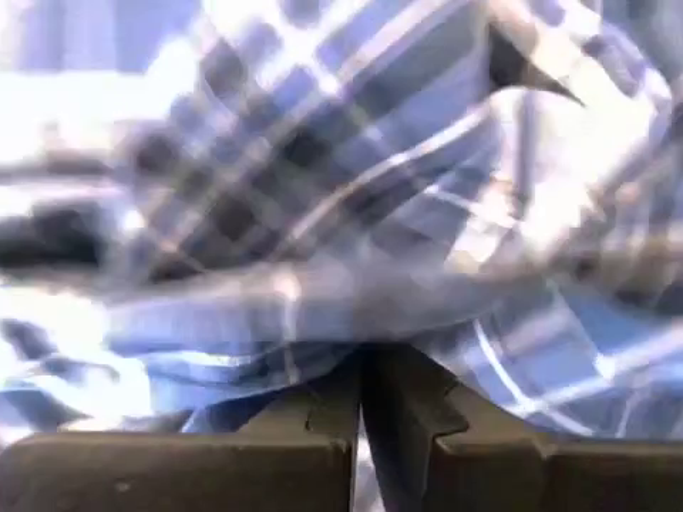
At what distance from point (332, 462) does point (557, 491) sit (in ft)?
0.059

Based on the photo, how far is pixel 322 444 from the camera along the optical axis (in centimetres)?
3.4

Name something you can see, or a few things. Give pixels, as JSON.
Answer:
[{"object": "plaid shirt", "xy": [349, 339]}]

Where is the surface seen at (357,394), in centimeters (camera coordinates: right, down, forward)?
(0.2, 2.2, 7.2)

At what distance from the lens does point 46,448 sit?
1.27 inches

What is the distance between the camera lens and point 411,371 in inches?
3.04

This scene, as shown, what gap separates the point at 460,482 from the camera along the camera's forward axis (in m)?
0.051

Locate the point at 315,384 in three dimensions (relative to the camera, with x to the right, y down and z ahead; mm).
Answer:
(-4, 20, 71)

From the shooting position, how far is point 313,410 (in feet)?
0.207

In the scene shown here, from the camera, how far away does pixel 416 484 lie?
2.55 inches

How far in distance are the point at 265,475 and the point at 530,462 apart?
0.071 feet

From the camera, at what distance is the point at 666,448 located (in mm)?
36

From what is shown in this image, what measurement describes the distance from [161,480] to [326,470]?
1.2 cm

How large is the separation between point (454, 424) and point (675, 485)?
0.027 m

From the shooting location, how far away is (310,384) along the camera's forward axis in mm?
71
